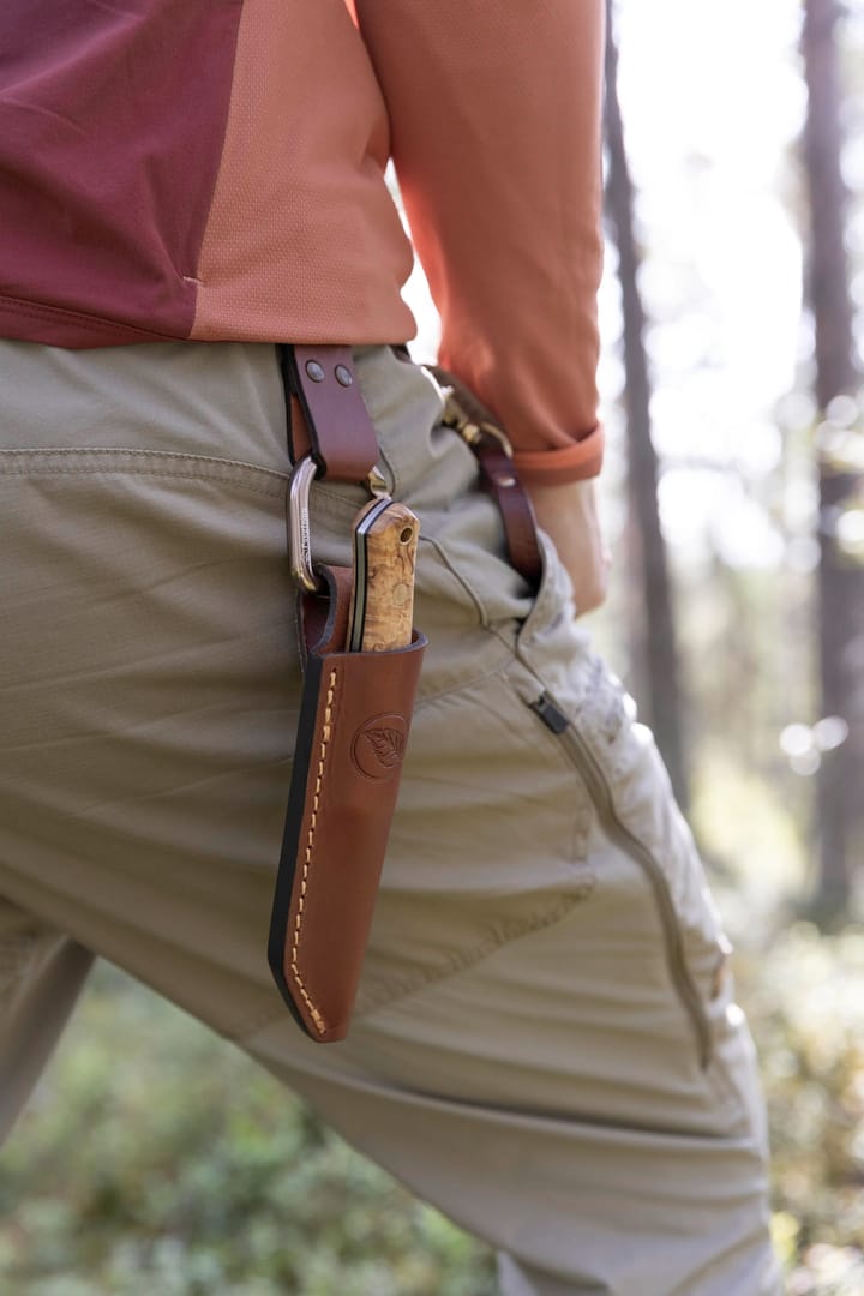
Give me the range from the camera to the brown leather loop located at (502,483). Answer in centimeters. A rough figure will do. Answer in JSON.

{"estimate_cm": 80}

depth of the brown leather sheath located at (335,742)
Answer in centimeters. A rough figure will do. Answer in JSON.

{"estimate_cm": 68}

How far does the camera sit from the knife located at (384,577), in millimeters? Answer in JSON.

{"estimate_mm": 678}

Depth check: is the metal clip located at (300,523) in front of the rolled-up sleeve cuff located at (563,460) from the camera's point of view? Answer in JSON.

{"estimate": true}

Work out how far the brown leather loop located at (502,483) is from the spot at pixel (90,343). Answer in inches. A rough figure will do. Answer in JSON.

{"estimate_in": 8}

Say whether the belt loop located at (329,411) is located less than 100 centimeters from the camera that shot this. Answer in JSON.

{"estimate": true}

